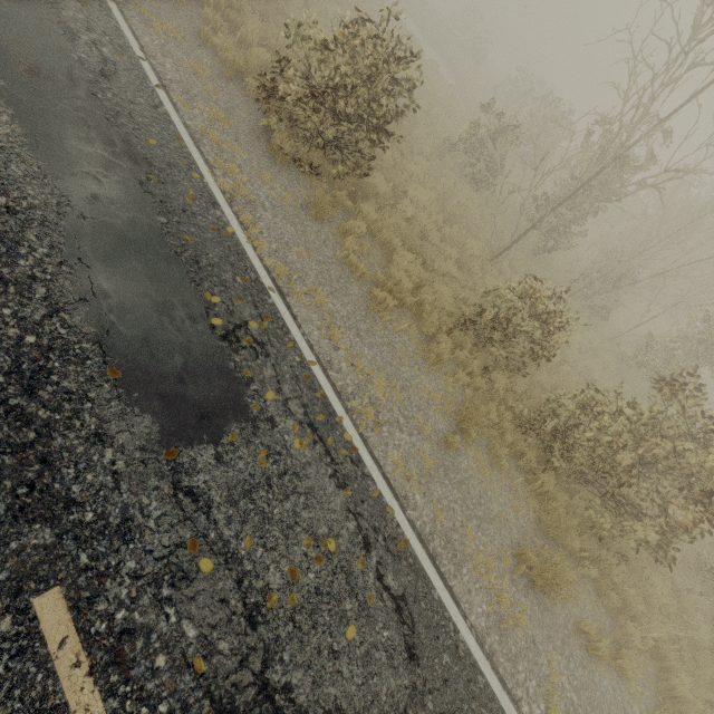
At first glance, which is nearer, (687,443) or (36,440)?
(36,440)

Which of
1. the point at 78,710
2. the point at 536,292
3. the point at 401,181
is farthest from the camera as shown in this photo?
the point at 401,181

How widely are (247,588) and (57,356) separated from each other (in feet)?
10.2

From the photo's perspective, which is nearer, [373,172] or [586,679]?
[586,679]

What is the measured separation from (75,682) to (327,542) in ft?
8.01

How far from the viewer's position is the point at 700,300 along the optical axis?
1220 cm

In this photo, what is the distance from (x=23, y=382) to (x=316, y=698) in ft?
13.9

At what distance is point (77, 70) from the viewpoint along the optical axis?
5.82 meters

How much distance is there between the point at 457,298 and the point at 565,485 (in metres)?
5.11

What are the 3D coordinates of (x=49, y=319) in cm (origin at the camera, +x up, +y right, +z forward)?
(40, -332, 386)

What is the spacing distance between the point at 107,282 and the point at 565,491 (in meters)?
9.76

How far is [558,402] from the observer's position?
7.54 metres

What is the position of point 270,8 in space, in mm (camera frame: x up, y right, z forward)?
(10864, -2694, 11125)

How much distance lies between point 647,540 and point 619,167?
1167cm

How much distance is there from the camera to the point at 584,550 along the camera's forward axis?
7312mm

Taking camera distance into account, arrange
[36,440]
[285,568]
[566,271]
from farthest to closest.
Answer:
[566,271], [285,568], [36,440]

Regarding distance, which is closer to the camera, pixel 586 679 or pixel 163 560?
pixel 163 560

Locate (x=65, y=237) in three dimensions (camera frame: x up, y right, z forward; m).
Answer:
(1.47, -3.58, 4.38)

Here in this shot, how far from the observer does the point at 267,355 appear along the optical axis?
5.24 m

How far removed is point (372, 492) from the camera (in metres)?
5.14

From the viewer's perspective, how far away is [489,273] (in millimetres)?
11609
